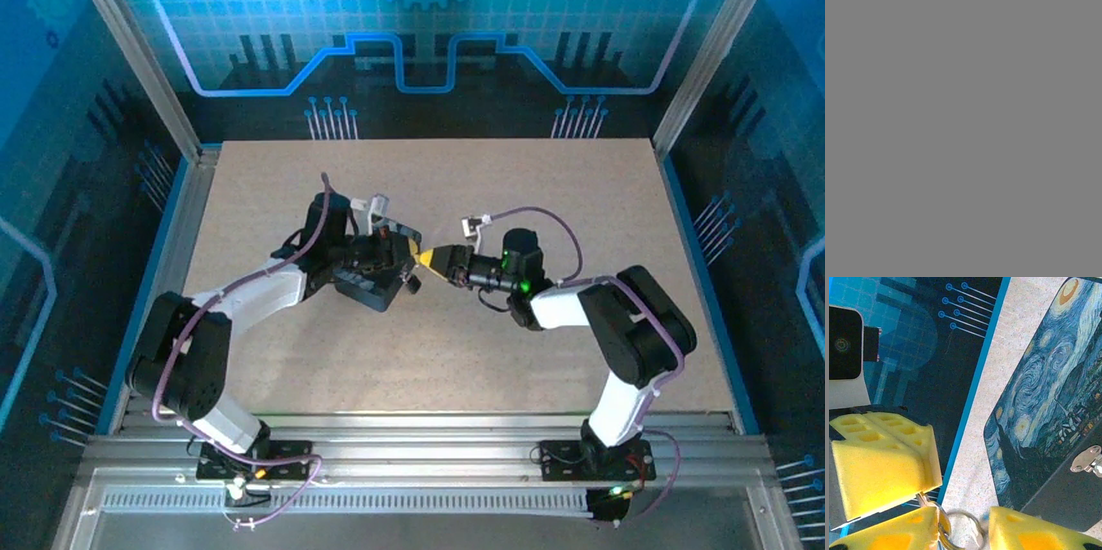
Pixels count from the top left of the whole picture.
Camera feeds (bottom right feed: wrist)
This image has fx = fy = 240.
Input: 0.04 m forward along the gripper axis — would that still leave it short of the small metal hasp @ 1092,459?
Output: Yes.
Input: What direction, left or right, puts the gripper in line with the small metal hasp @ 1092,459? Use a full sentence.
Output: To reach the small metal hasp @ 1092,459, the hand has to go right.
